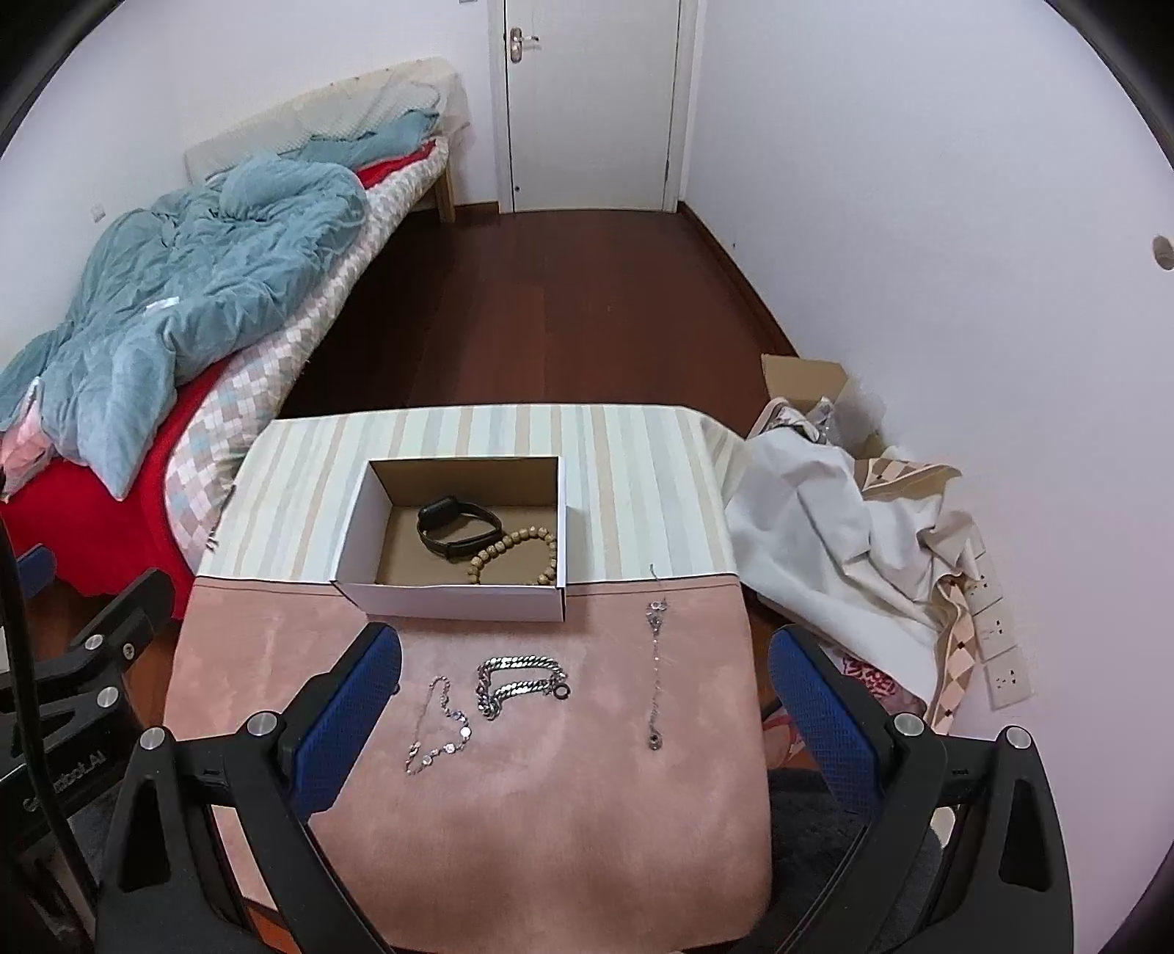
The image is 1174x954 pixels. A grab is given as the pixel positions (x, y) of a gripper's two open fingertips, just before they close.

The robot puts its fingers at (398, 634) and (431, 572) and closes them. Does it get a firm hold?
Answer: Yes

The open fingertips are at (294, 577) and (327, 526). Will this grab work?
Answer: No

